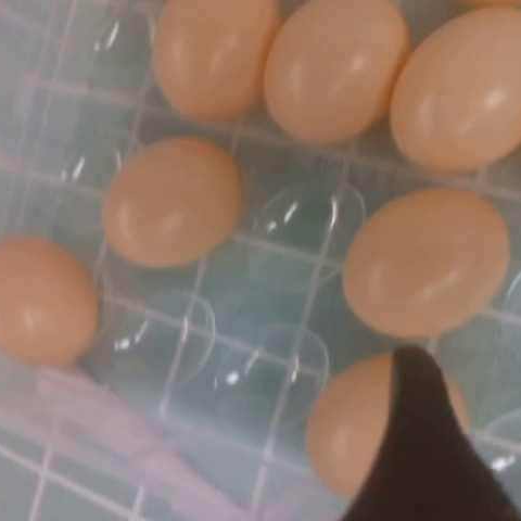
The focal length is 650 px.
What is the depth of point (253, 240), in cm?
25.4
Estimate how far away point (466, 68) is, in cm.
19.2
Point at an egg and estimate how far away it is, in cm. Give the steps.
Pixel: (351, 434)
Endpoints: (323, 483), (376, 356)
Apparent size = sqrt((376 - 323)**2 + (483 - 356)**2) = 138 px
Physical size ~ 4.3 cm
Distance from the camera = focal length * physical size / apparent size = 650 * 4.3 / 138 = 20.3 cm
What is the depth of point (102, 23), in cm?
28.8
